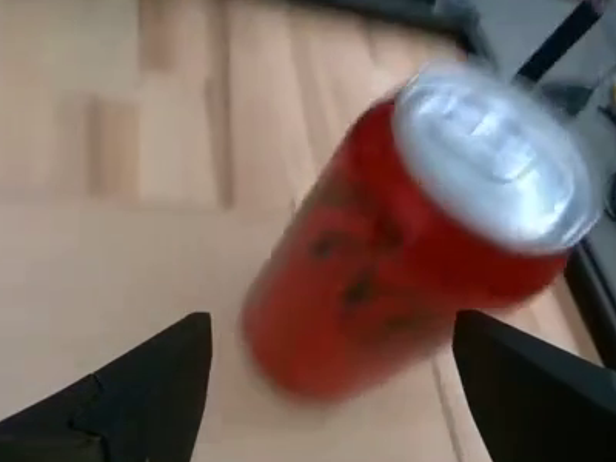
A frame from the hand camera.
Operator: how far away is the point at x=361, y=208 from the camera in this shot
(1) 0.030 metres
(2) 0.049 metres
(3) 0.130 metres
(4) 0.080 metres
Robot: 3
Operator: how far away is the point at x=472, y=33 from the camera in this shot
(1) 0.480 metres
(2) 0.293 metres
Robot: 1
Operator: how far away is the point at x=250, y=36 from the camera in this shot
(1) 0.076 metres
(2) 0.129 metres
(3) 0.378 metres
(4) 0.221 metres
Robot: 3
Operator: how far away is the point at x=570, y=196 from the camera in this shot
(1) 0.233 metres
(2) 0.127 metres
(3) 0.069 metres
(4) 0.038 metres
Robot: 2
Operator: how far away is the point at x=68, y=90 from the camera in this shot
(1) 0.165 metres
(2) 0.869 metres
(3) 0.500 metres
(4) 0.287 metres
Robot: 4
